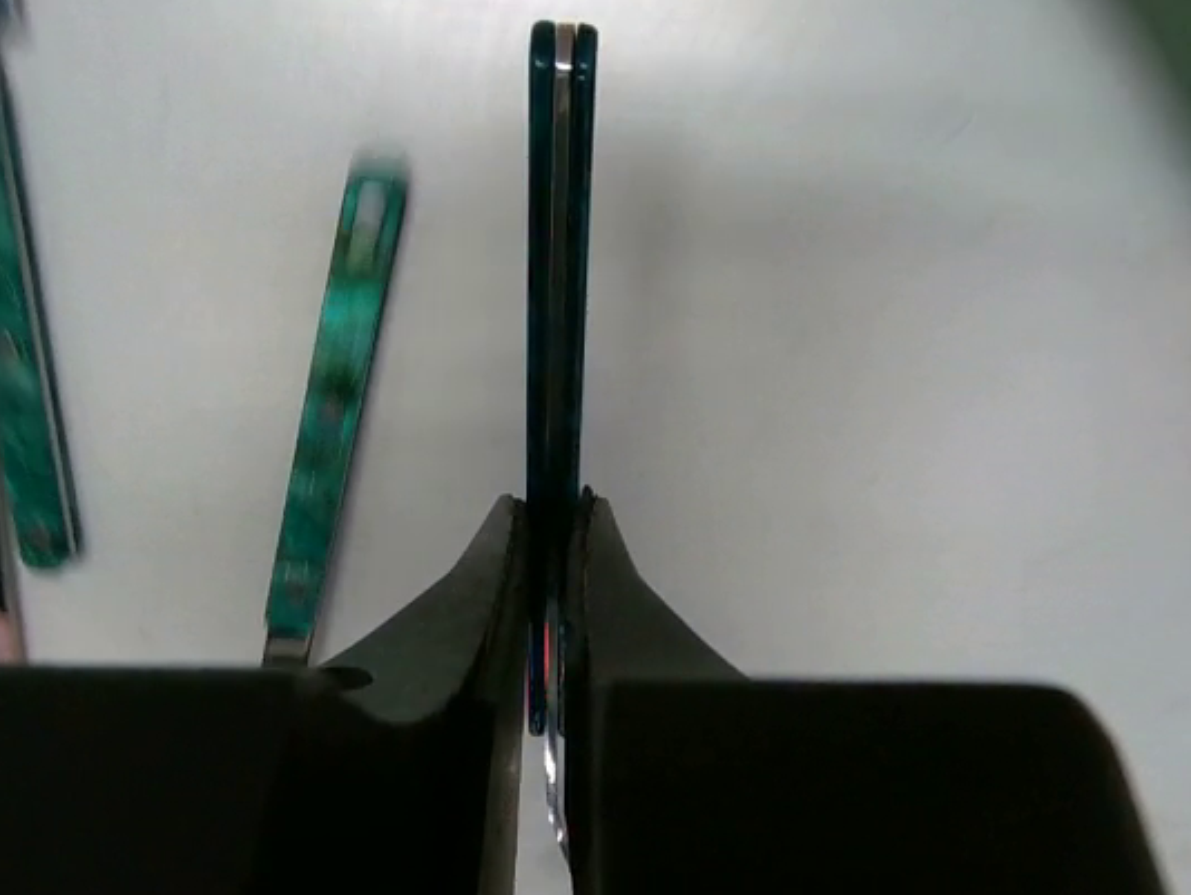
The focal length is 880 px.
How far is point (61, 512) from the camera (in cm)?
21.0
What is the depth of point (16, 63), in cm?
18.0
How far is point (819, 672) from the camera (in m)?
0.240
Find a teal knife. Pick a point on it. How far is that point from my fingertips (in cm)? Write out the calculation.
Where the fingertips would meet: at (556, 519), depth ≈ 14.9 cm
Teal knife: at (373, 208), depth ≈ 18.9 cm
Ahead = object depth − fingertip depth = 18.9 − 14.9 = 4.0 cm
Right of the fingertips ≈ -4.2 cm
Down from the fingertips ≈ -6.3 cm
Total distance = √(ahead² + right² + down²) = √(4.0² + (-4.2)² + (-6.3)²) = 8.6 cm
